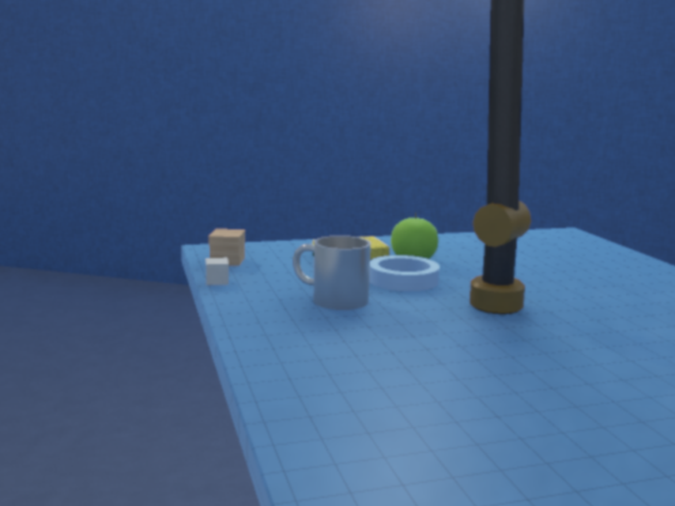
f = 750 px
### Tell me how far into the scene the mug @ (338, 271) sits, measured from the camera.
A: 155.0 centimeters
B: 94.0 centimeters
B

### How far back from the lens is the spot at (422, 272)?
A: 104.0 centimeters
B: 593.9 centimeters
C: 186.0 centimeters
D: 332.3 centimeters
A

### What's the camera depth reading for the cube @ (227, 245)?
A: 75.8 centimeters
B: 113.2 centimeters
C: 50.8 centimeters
B

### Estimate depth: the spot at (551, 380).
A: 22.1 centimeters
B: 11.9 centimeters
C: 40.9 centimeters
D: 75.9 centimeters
D

